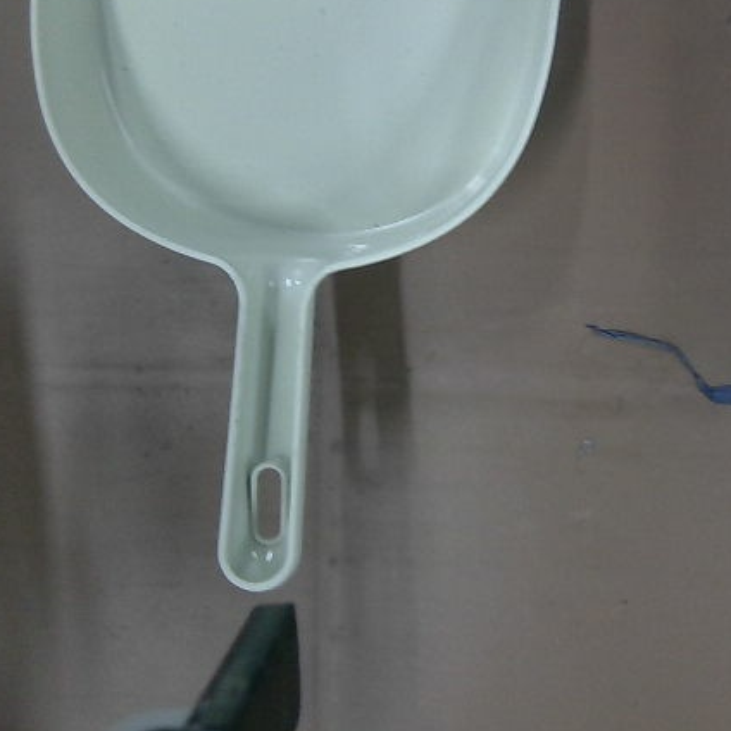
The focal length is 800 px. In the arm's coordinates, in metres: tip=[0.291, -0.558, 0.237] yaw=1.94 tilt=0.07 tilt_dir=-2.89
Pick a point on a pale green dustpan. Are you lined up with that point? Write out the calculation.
Pale green dustpan: pixel (290, 99)
Going straight down, the gripper lands at: (501, 426)
Error right in the picture ≈ -0.098 m
Error up in the picture ≈ 0.162 m
Picture right, in the arm's axes = (cos(yaw), sin(yaw)) = (cos(1.94), sin(1.94)) = (-0.361, 0.933)
Picture up, in the arm's axes = (-sin(yaw), cos(yaw)) = (-0.933, -0.361)
Move = error right × picture right + error up × picture up = -0.098 × (-0.361, 0.933) + 0.162 × (-0.933, -0.361) = (-0.116, -0.150) m
New position = tip + move = (0.291, -0.558) + (-0.116, -0.150) = (0.175, -0.708) m
Length of the move = √((-0.116)² + (-0.150)²) = 0.190 m
Lined up (within 0.02 m)? 0.190 ≥ 0.02, so no
